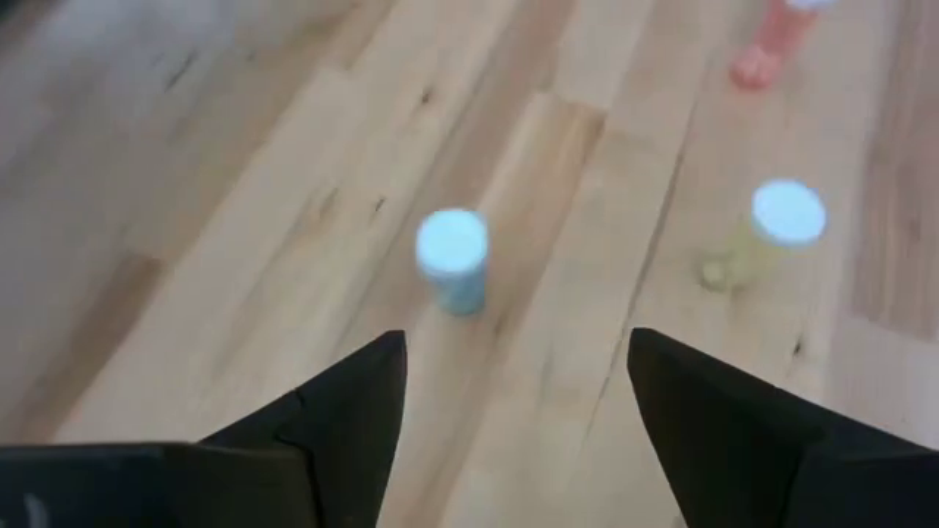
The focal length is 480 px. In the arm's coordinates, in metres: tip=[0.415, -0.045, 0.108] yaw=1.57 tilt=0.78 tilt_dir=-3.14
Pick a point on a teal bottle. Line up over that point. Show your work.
Teal bottle: at (451, 260)
Where the gripper would land: (499, 419)
Offset right in the picture ~ -0.019 m
Offset up in the picture ~ 0.048 m
Picture right, in the arm's axes = (cos(yaw), sin(yaw)) = (cos(1.57), sin(1.57)) = (0.001, 1.000)
Picture up, in the arm's axes = (-sin(yaw), cos(yaw)) = (-1.000, 0.001)
Move = offset right * picture right + offset up * picture up = -0.019 * (0.001, 1.000) + 0.048 * (-1.000, 0.001) = (-0.048, -0.019) m
New position = tip + move = (0.415, -0.045) + (-0.048, -0.019) = (0.367, -0.064) m
Length of the move = sqrt((-0.048)**2 + (-0.019)**2) = 0.052 m
Lined up already (within 0.02 m)? 0.052 >= 0.02, so no
